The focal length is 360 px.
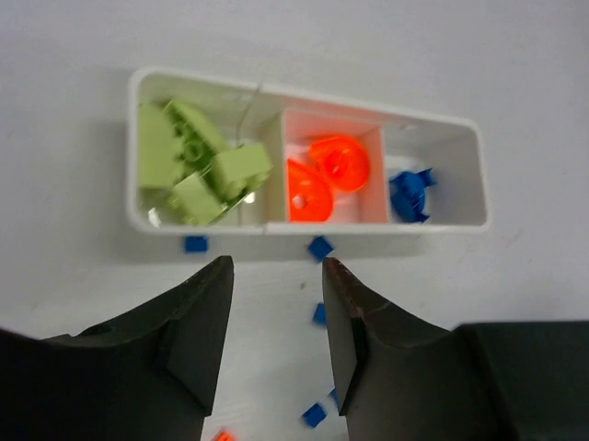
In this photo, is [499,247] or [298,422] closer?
[298,422]

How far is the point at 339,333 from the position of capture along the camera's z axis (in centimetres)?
9.7

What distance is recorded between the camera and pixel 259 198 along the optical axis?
28.4 centimetres

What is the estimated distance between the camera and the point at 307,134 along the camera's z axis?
0.295 metres

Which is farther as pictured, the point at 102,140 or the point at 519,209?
the point at 519,209

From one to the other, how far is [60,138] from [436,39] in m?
0.385

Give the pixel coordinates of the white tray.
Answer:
[460, 225]

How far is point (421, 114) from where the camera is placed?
0.286m

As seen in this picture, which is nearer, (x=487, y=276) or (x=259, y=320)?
(x=259, y=320)

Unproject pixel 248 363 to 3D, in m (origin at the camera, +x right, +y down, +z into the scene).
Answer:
(-0.035, 0.102, 0.264)

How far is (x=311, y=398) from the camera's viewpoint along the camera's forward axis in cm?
27.9

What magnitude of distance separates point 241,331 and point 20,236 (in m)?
0.155

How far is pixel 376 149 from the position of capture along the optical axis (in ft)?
0.973

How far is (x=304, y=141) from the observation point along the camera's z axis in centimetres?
30.2

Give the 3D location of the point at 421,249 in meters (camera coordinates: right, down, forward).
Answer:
(0.121, 0.023, 0.346)

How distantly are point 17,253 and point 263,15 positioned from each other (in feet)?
0.869

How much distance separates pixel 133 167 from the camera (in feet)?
0.645

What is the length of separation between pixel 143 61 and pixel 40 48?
6.4cm
